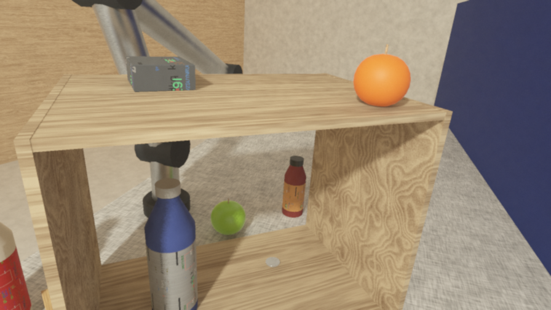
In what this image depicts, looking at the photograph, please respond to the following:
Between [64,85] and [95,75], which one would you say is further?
[95,75]

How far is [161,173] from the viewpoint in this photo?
684 millimetres

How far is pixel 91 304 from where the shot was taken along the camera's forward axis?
0.41m

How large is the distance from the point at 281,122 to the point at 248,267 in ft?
1.17

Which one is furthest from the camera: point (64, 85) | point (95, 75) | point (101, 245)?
point (101, 245)

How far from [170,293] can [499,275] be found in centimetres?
56.0

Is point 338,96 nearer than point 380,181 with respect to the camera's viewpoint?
Yes

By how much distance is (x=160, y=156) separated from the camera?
65.9 centimetres

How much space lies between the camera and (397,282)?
0.47 metres

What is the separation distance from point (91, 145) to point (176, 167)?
440 millimetres

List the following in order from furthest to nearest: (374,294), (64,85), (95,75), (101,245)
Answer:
1. (101,245)
2. (374,294)
3. (95,75)
4. (64,85)

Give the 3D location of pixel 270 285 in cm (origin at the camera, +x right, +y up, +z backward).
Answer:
(-0.8, -20.6, -54.4)

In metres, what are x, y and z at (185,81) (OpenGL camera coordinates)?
(-0.104, 0.085, -0.396)

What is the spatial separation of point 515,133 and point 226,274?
30.35 inches

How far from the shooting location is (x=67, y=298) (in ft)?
0.95

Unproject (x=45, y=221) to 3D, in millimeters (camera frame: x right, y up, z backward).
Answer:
(-166, -48, -249)

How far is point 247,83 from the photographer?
46.4 cm

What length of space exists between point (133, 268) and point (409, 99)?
0.49m

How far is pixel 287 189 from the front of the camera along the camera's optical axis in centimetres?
73.2

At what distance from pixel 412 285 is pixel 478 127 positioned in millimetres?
771

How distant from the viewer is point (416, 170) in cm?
42.2

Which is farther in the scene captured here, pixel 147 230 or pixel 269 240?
pixel 269 240

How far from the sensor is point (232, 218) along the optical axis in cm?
64.7
